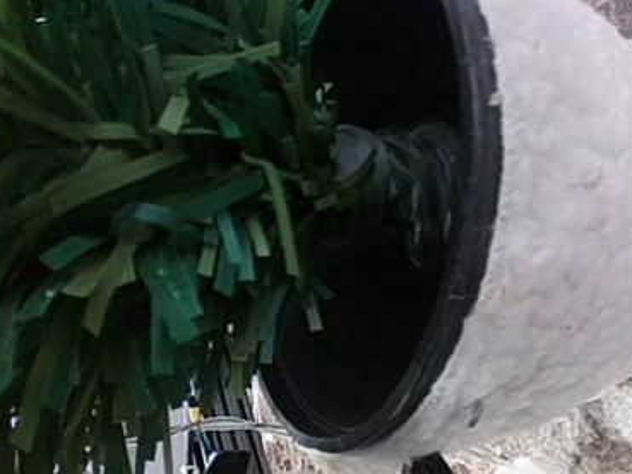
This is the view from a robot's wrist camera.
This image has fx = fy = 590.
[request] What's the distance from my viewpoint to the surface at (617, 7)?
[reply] 12.0 cm
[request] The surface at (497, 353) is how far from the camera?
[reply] 7.2 cm
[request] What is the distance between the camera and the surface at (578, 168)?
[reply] 7.1 cm
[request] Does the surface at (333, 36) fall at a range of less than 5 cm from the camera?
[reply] no
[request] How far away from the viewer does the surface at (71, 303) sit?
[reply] 6.5 cm
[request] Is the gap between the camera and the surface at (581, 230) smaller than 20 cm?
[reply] yes
